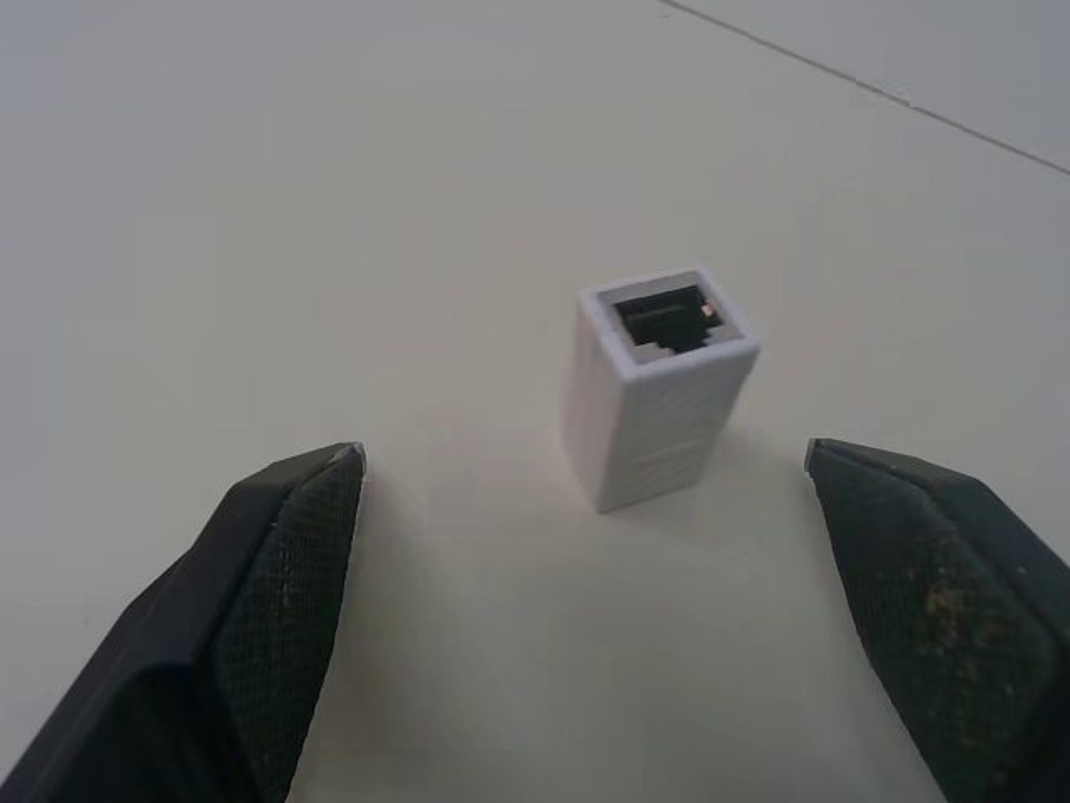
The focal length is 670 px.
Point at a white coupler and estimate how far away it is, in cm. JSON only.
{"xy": [656, 385], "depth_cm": 8.1}
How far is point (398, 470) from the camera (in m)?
0.104
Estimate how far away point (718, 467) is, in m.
0.107
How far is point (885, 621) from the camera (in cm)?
7.8
